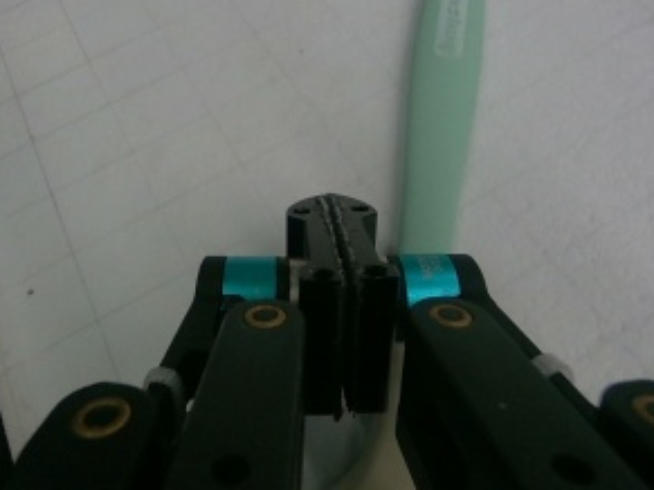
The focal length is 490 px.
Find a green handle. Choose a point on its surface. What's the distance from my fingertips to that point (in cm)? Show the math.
Where the fingertips would meet: at (314, 248), depth ~ 11.2 cm
Green handle: at (446, 57), depth ~ 13.3 cm
Forward = object depth - fingertip depth = 13.3 - 11.2 = 2.1 cm
Right of the fingertips ~ 3.7 cm
Down from the fingertips ~ -5.1 cm
Distance = sqrt(forward**2 + right**2 + down**2) = sqrt(2.1**2 + 3.7**2 + (-5.1)**2) = 6.6 cm
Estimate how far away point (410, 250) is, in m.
0.10
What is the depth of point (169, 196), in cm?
12.6
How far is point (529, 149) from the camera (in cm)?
11.9
